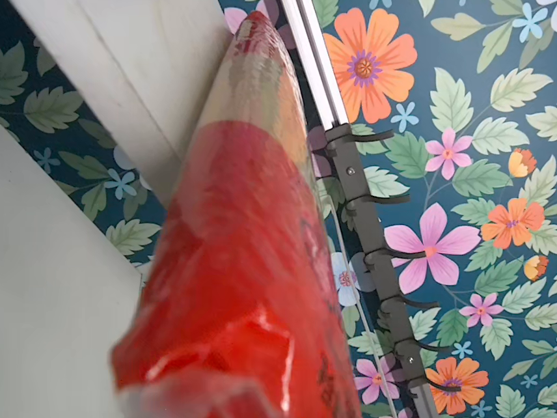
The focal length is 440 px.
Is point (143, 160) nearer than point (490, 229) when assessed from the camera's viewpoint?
Yes

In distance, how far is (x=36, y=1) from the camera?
87 millimetres

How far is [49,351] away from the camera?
29.6cm

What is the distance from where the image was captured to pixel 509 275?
23.57 inches

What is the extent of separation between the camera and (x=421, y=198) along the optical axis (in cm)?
55.5

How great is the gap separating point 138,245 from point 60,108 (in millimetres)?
180

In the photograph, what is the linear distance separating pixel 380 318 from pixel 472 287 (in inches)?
5.47

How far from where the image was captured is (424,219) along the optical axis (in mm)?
567

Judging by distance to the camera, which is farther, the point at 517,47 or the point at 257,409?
the point at 517,47

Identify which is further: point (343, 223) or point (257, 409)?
point (343, 223)

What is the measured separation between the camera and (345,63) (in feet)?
1.604

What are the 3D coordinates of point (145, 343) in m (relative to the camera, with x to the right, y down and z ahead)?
(-0.017, 0.016, 0.058)

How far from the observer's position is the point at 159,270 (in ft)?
0.234

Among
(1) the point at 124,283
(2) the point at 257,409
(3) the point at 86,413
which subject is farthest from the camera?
(1) the point at 124,283

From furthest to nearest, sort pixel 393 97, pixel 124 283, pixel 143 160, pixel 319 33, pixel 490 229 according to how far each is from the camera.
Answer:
pixel 490 229 → pixel 393 97 → pixel 319 33 → pixel 124 283 → pixel 143 160

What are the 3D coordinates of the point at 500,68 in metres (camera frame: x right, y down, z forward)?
(0.256, -0.152, 0.481)

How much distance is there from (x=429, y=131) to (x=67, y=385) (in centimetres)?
43.5

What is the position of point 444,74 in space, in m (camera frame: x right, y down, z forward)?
(0.192, -0.145, 0.487)

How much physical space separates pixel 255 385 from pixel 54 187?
34.3 cm

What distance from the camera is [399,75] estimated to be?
1.607 feet

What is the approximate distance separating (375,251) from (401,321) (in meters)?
0.119

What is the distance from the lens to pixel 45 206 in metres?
0.341

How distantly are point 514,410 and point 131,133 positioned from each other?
818 millimetres
